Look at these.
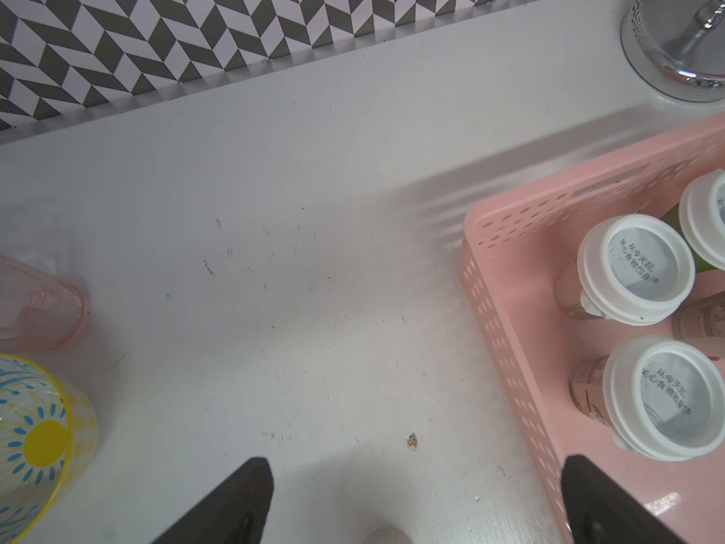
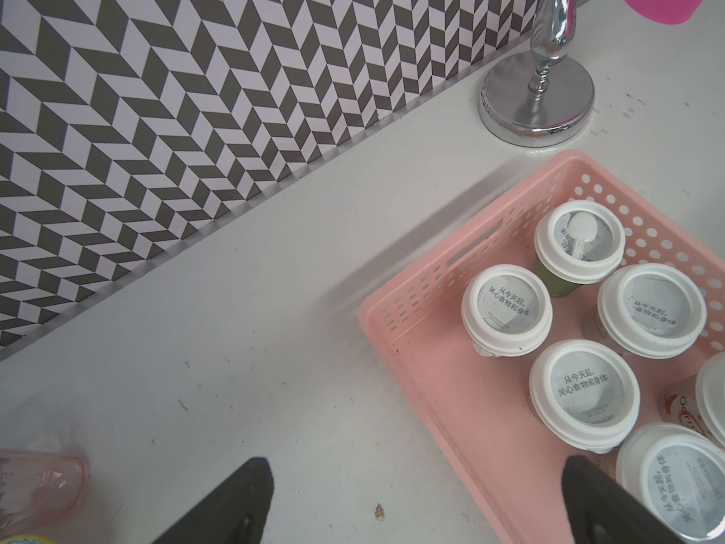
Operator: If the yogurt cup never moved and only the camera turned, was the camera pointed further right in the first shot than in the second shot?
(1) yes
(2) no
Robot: (2) no
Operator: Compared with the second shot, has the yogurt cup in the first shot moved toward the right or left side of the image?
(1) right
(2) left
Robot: (1) right
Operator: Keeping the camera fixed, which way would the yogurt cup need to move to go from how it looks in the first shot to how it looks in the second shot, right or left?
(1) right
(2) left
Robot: (2) left
